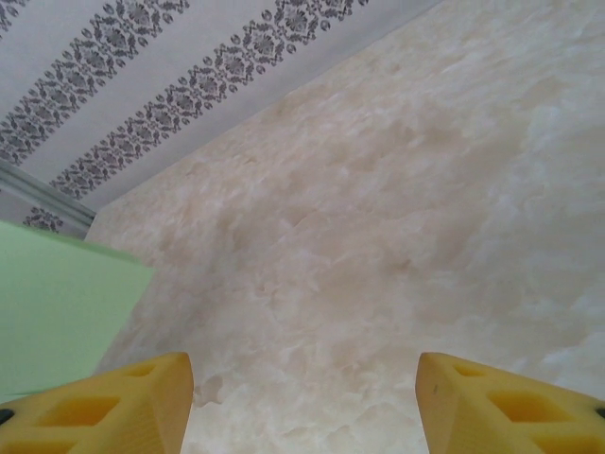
The spot at (94, 85) — depth?
Answer: 0.618 metres
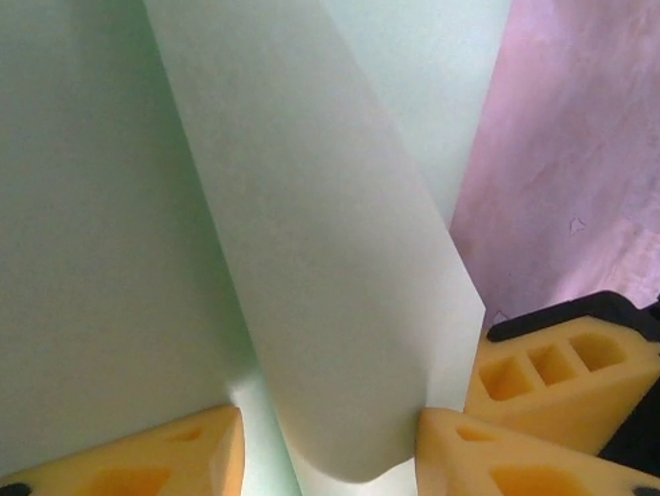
The spot at (402, 2) — depth?
Answer: 0.088 metres
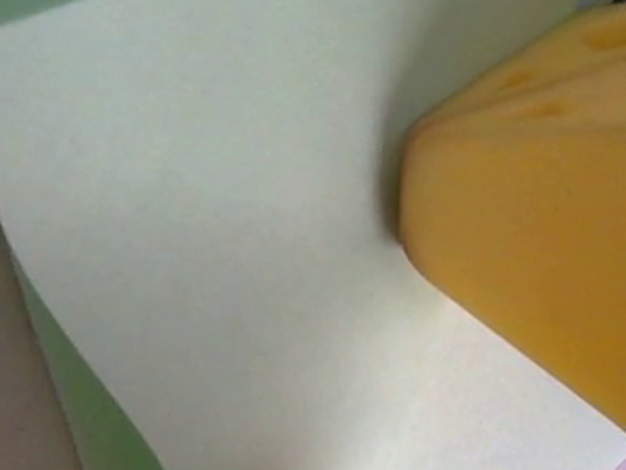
The paper near (248, 221) — depth?
Answer: 0.078 metres
